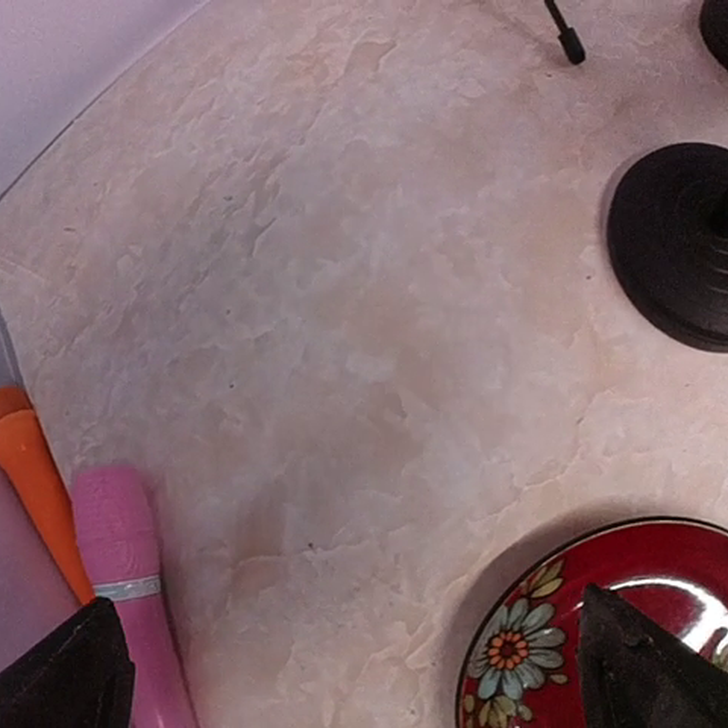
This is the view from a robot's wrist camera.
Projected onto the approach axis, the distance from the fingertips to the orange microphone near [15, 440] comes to 20 centimeters.
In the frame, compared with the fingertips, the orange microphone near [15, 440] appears higher.
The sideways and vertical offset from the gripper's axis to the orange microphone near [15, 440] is 22 centimeters to the left and 9 centimeters down.
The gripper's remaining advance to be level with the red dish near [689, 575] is 6 centimeters.
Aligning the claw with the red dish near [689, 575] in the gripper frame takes 15 centimeters to the right and 7 centimeters down.
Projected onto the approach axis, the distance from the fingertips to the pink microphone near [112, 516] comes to 12 centimeters.
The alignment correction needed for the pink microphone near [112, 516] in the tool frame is 12 centimeters to the left and 9 centimeters down.
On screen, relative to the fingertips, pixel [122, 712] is lower.
